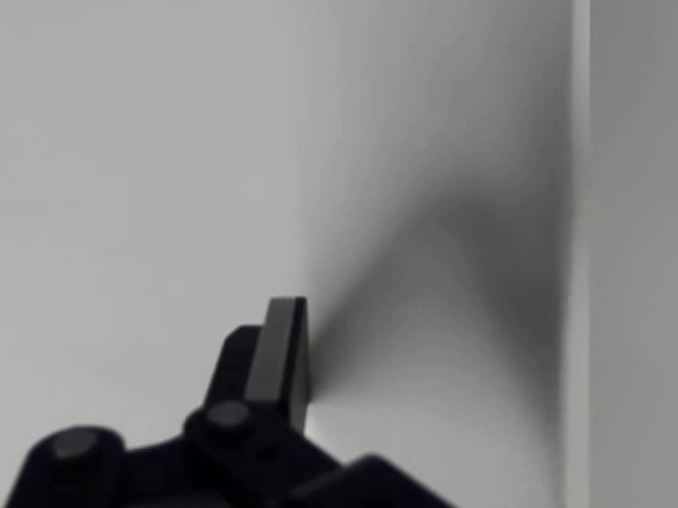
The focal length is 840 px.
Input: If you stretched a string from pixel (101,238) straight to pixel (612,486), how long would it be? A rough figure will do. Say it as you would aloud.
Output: thirty-one centimetres
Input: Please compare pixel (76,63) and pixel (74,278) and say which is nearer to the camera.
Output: pixel (74,278)
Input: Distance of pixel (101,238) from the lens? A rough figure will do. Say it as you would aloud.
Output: forty-seven centimetres
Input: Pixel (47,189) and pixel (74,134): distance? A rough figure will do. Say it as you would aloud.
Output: four centimetres
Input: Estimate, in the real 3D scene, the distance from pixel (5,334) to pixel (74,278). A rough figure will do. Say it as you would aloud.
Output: four centimetres
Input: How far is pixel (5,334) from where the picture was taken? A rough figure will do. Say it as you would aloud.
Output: forty-five centimetres
